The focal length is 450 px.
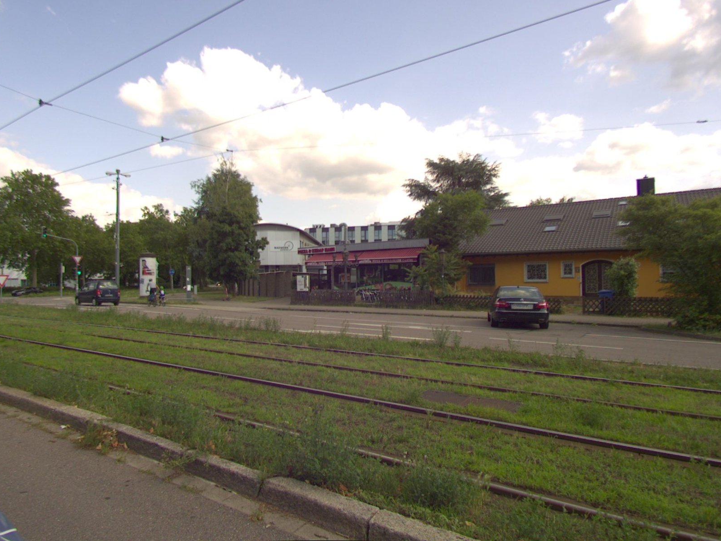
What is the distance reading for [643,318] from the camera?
19521mm

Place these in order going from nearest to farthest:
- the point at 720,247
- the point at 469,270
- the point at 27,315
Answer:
1. the point at 720,247
2. the point at 27,315
3. the point at 469,270

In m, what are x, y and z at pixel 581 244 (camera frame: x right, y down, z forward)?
(13.16, -1.53, 28.03)

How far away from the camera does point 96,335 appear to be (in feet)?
41.6

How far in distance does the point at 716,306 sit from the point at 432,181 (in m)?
45.2

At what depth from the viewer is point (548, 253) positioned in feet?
93.1

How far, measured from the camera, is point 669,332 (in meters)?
15.2

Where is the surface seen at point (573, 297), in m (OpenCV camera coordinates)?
(12.98, 1.62, 28.59)

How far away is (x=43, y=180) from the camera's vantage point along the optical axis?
66183 millimetres

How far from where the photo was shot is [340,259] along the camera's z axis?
3267 cm

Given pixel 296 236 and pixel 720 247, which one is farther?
pixel 296 236

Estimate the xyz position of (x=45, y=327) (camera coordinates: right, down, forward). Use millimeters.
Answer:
(-11079, 1968, 15038)

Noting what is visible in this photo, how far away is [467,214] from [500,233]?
5756 millimetres

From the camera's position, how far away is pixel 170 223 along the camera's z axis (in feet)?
214

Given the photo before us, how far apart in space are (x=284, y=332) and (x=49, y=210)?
67.4 meters

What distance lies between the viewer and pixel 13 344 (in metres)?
10.8

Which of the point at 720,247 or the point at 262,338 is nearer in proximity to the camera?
the point at 262,338

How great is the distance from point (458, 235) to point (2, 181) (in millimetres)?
69958

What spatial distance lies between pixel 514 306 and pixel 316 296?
60.0ft

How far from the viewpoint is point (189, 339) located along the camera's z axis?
39.2 feet

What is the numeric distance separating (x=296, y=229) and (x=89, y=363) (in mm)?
55435

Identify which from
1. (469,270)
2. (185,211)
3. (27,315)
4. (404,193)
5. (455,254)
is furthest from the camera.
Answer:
(185,211)

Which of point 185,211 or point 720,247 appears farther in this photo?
point 185,211
